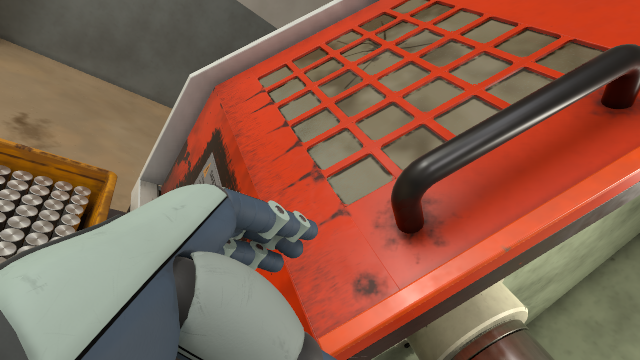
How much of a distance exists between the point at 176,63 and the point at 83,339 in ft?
10.688

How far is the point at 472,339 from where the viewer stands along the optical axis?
1.598 ft

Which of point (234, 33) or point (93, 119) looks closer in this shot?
point (93, 119)

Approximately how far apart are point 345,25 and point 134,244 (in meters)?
0.713

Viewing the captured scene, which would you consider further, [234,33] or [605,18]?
[234,33]

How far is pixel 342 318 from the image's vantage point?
0.914ft

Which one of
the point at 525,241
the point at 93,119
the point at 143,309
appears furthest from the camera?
the point at 93,119

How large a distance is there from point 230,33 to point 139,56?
0.790 metres

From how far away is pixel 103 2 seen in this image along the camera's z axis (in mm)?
2436

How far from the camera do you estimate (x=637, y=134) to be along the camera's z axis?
306mm

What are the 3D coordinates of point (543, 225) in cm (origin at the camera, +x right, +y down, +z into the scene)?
(18.7, 3.8, 27.0)

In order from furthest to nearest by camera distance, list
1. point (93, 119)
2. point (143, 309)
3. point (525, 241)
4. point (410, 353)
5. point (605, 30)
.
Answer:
point (93, 119)
point (410, 353)
point (605, 30)
point (525, 241)
point (143, 309)

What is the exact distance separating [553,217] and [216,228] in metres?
0.288

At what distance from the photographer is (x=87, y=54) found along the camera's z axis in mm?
2585

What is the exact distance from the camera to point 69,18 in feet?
7.922

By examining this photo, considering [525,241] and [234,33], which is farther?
[234,33]

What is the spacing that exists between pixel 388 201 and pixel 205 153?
1.321 feet

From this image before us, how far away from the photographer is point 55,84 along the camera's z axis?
227.2cm

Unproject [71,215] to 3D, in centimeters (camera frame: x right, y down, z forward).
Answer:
(-46.0, 6.6, 59.7)

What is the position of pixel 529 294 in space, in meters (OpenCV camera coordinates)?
(0.505, 0.276, 0.777)

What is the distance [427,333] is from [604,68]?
418 mm

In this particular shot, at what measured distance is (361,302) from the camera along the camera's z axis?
0.283m

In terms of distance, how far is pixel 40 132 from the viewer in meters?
1.812
